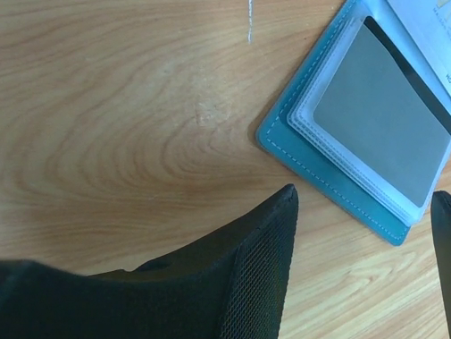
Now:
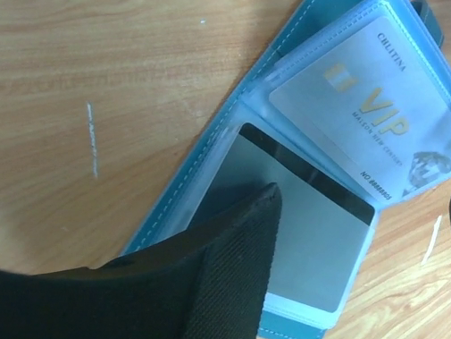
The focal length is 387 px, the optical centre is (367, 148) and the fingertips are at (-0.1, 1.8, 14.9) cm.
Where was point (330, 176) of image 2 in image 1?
[426, 82]
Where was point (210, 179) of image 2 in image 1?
[333, 71]
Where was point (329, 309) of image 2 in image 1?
[416, 202]
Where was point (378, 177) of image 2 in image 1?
out of view
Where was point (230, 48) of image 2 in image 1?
out of view
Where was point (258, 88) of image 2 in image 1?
out of view
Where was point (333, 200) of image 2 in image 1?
[426, 105]
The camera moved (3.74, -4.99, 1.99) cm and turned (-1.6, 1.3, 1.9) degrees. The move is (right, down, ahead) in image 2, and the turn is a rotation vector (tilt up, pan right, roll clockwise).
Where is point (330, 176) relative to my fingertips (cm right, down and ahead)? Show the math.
In image 1: (426, 82)
Lens distortion: small
Without the rotation = (426, 82) rotated by (1.6, -1.3, -1.9) degrees = (415, 69)
Disparity in y = 69 − 176 = -107 px
Pixels from centre = 69 − 148 = -79 px
Depth = (focal length × move down − pixels from centre × move ahead) / disparity = (387 × (-4.99) − (-79) × 1.99) / (-107) = (-1931.13 − (-157.21)) / (-107) = -1773.92 / (-107) = 16.6 cm
Right of the camera = (x − centre x) × depth / focal length = (330 − 367) × 16.6 / 387 = -1.6 cm
Down from the camera = (y − centre y) × depth / focal length = (176 − 148) × 16.6 / 387 = 1.2 cm
Offset = (right, down, depth) − fingertips = (-1.6, 1.2, 16.6) − (-0.1, 1.8, 14.9) = (-1.5, -0.6, 1.7) cm
Would closing now pinch that exact spot? maybe
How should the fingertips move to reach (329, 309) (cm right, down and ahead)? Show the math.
In image 1: (416, 202)
Lens distortion: small
Without the rotation = (416, 202) rotated by (1.6, -1.3, -1.9) degrees = (409, 189)
Disparity in y = 189 − 309 = -120 px
Pixels from centre = 189 − 148 = 41 px
Depth = (focal length × move down − pixels from centre × move ahead) / disparity = (387 × (-4.99) − 41 × 1.99) / (-120) = (-1931.13 − 81.59) / (-120) = -2012.72 / (-120) = 16.8 cm
Right of the camera = (x − centre x) × depth / focal length = (329 − 367) × 16.8 / 387 = -1.6 cm
Down from the camera = (y − centre y) × depth / focal length = (309 − 148) × 16.8 / 387 = 7.0 cm
Offset = (right, down, depth) − fingertips = (-1.6, 7.0, 16.8) − (-0.1, 1.8, 14.9) = (-1.5, 5.2, 1.9) cm
Would closing now pinch that exact spot? no
